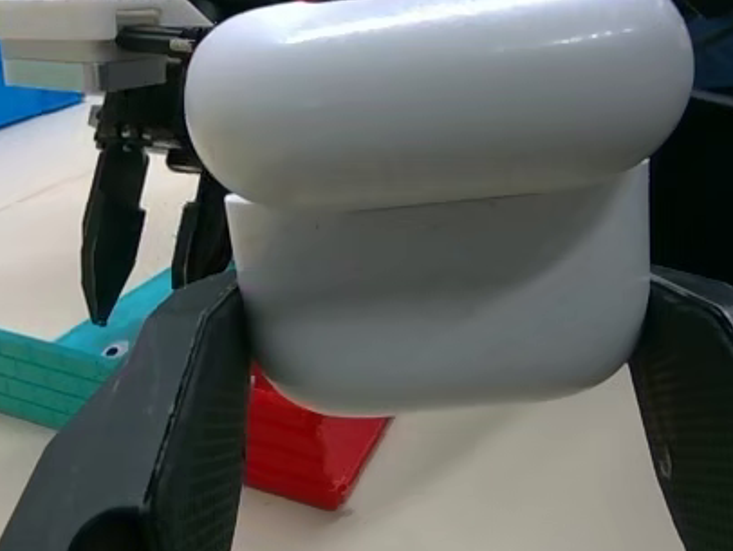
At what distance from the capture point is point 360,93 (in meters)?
0.069

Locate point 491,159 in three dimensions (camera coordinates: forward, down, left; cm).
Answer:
(7.1, -1.2, -1.3)

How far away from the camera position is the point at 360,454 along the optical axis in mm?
240

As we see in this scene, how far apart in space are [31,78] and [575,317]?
0.220 m

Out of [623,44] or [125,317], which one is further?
[125,317]

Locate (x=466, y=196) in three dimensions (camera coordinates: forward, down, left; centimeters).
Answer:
(7.7, -0.9, -1.1)

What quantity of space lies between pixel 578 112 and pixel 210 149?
1.47 inches

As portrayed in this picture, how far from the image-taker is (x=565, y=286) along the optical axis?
0.269 feet

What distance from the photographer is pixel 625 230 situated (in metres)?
0.081

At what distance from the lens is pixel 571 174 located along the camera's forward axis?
7.4cm

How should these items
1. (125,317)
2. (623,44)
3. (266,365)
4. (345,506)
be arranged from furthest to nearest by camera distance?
(125,317)
(345,506)
(266,365)
(623,44)

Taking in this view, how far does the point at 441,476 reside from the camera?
242 mm

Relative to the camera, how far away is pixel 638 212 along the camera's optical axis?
8.2 cm

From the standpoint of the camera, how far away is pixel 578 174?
0.242ft

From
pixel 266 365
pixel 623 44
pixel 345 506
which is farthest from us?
pixel 345 506

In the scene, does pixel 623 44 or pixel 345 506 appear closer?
pixel 623 44

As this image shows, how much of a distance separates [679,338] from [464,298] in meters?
0.024

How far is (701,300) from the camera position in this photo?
7.8 cm

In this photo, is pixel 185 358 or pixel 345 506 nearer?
pixel 185 358

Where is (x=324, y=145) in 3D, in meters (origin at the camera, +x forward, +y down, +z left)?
(0.071, -0.013, 0.004)

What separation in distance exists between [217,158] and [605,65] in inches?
1.57

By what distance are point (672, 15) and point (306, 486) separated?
0.186 metres
